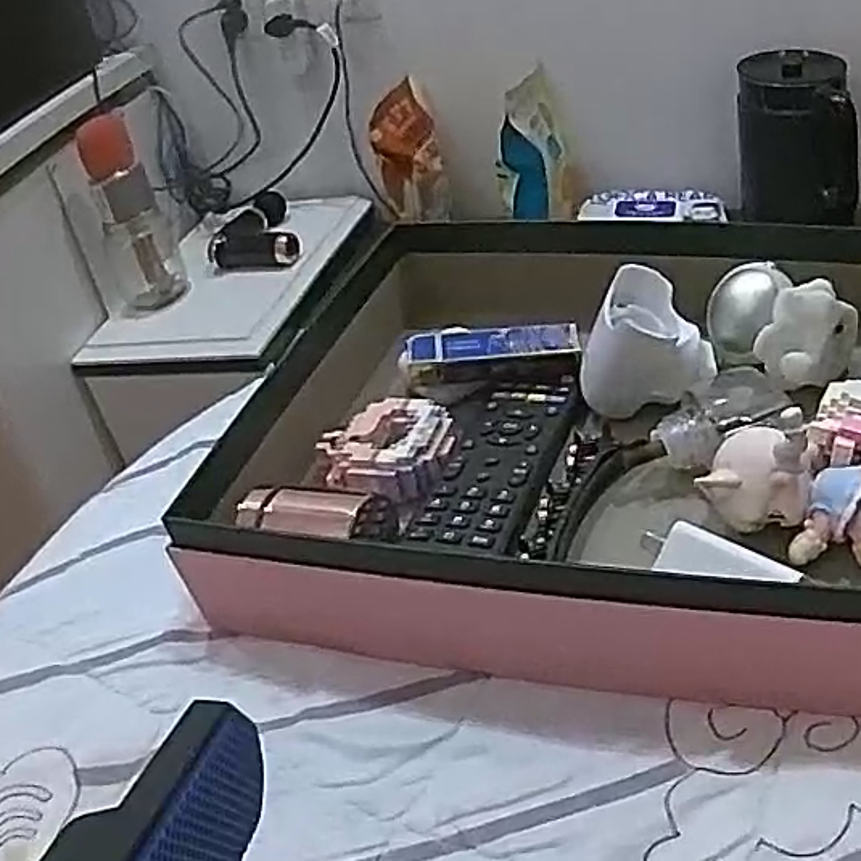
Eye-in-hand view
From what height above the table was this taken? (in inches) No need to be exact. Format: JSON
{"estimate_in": 11}
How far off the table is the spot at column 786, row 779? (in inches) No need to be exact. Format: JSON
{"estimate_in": 0}
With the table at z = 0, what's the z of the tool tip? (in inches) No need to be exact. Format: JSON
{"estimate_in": 6}
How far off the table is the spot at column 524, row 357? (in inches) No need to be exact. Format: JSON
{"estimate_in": 1}
